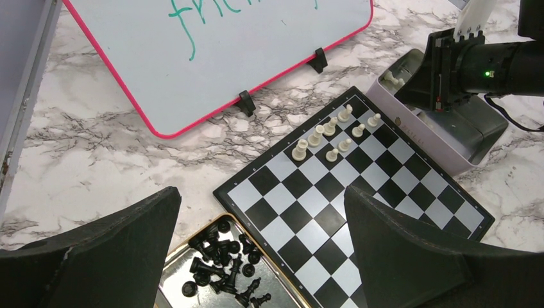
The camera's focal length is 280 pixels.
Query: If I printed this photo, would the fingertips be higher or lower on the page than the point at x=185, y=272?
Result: higher
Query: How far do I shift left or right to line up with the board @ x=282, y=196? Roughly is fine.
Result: right by 19 millimetres
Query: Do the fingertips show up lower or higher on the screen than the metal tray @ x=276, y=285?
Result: higher
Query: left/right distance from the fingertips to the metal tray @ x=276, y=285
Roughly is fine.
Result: right by 10 millimetres
